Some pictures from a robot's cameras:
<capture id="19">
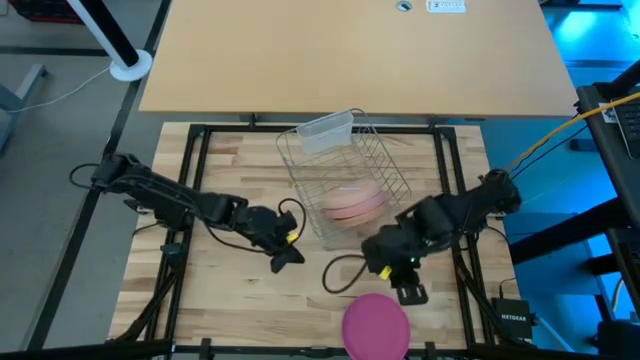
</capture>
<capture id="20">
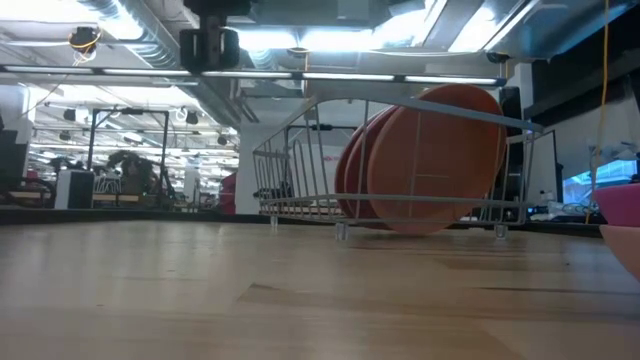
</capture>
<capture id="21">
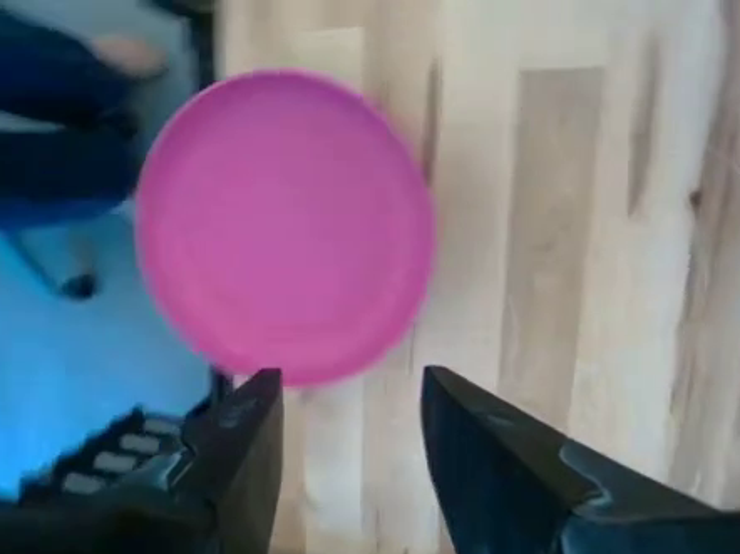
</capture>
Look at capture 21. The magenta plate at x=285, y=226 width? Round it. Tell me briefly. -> Somewhere near 0.19 metres.
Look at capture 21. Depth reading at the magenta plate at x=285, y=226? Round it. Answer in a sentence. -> The depth is 0.36 metres.
